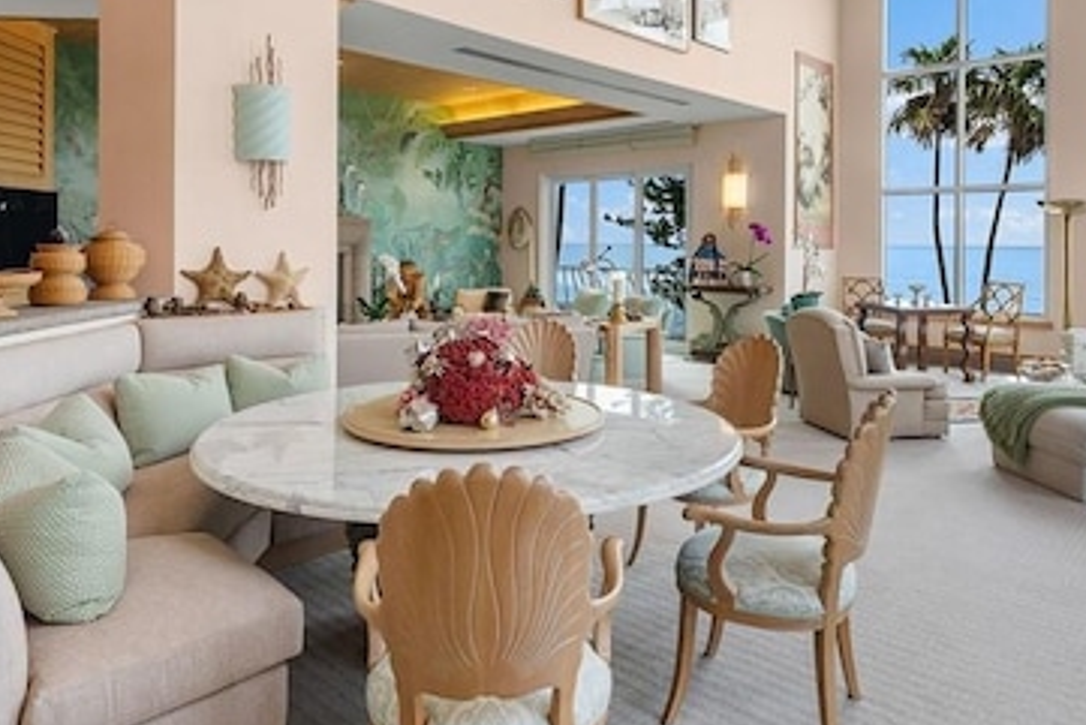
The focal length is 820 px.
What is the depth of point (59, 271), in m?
3.19
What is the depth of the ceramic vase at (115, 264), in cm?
346.3
